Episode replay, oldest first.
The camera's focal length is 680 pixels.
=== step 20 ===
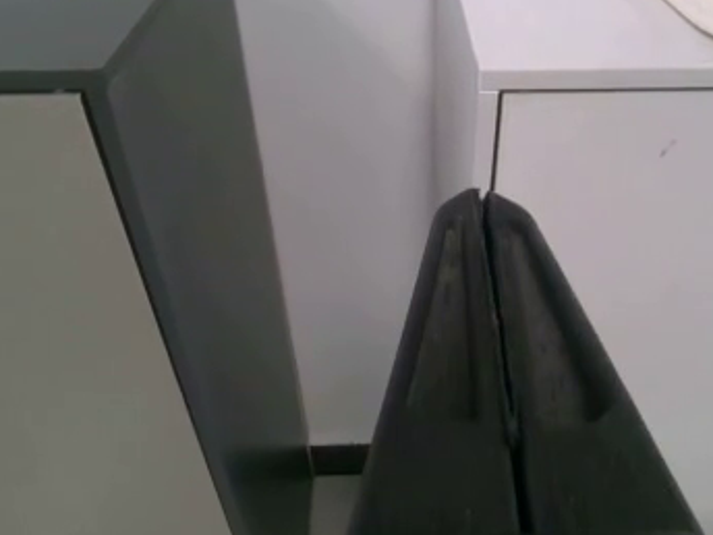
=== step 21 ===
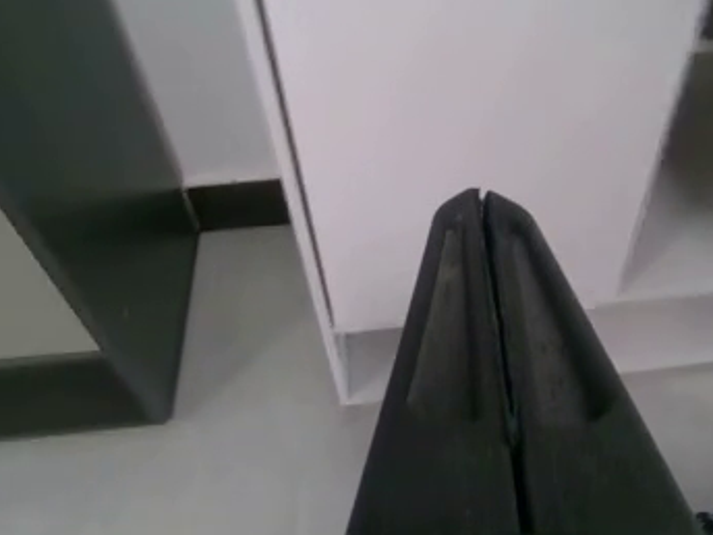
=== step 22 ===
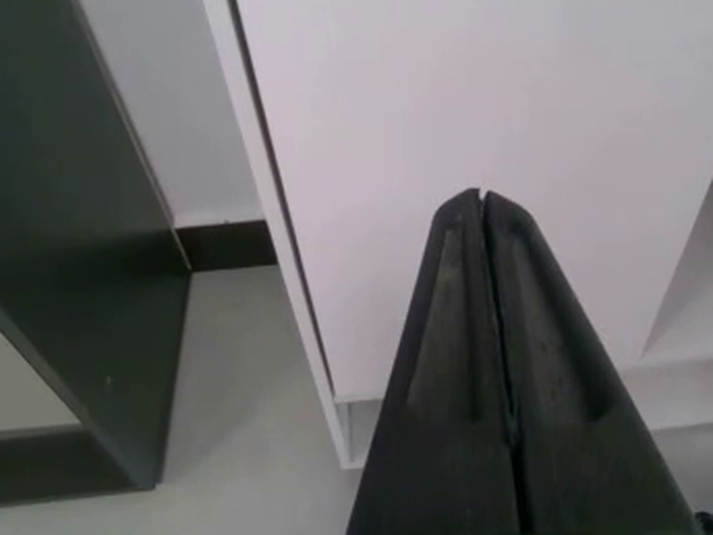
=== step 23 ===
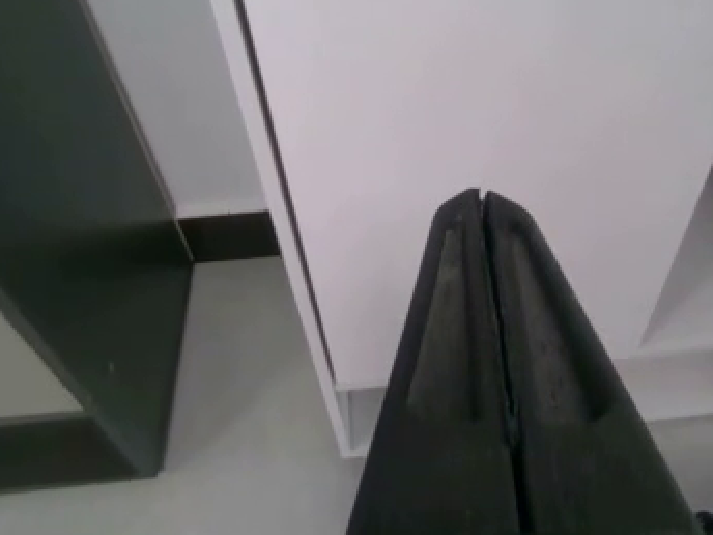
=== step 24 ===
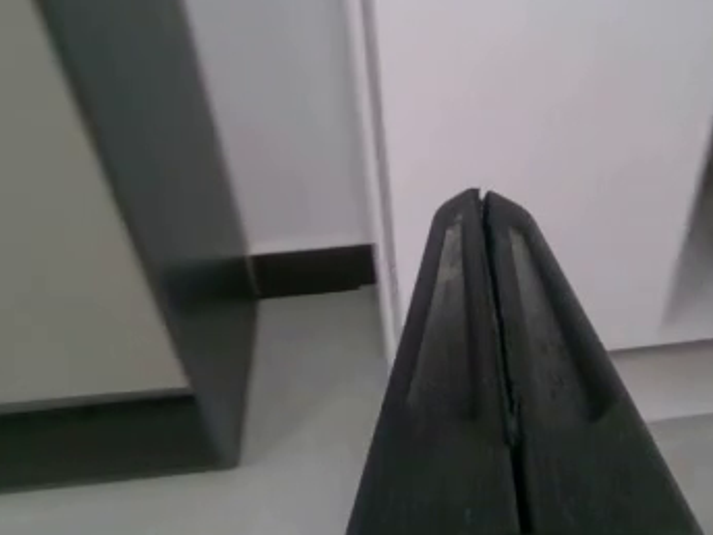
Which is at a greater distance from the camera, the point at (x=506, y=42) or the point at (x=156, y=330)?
The point at (x=156, y=330).
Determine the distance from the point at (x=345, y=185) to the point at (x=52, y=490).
40.3 centimetres.
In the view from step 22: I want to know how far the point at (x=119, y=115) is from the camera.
57.4 centimetres.
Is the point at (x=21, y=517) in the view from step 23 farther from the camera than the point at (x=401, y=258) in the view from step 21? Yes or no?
Yes.
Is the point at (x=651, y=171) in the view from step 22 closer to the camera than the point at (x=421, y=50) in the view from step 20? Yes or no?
Yes.
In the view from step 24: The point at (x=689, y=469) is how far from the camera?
59.3 centimetres.
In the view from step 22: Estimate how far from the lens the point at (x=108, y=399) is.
51.0 centimetres.
